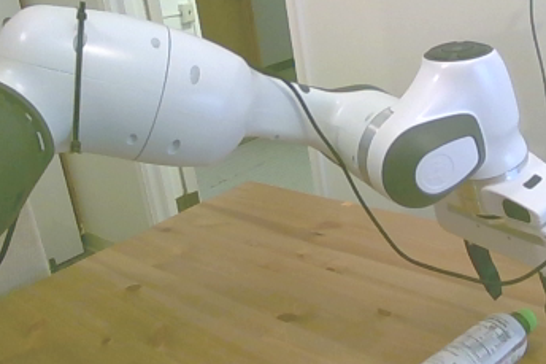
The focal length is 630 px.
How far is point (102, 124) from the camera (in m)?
0.437
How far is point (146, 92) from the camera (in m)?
0.440
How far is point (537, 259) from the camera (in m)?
0.655
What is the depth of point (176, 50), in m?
0.452
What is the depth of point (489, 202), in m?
0.635
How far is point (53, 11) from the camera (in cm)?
43.2
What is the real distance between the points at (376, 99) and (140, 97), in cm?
26.8
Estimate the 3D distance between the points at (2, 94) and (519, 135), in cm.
46.4
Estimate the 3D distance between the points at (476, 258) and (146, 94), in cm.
48.1
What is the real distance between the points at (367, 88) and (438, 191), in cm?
15.8
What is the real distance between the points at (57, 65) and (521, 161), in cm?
43.7
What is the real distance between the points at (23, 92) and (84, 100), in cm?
3.8
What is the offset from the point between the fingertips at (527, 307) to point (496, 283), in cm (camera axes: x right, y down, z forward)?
-3.2, -2.2, 2.3
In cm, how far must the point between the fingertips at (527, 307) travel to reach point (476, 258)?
8.1
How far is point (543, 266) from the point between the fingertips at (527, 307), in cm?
12.3
